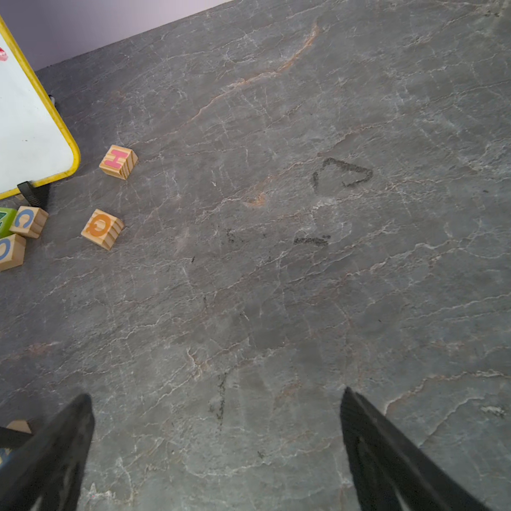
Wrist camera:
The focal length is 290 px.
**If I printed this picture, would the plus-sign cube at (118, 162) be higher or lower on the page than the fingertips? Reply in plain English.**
The plus-sign cube at (118, 162) is higher in the picture.

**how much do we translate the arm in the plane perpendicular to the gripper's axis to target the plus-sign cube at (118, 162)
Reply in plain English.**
Needs 10.8 cm left and 2.8 cm up to point at the plus-sign cube at (118, 162).

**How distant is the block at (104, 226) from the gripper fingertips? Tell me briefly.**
About 22.7 cm.

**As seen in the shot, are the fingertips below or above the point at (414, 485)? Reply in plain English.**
In the shot, the fingertips are above the point at (414, 485).

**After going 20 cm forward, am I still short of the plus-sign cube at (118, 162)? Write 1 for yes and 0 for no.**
1

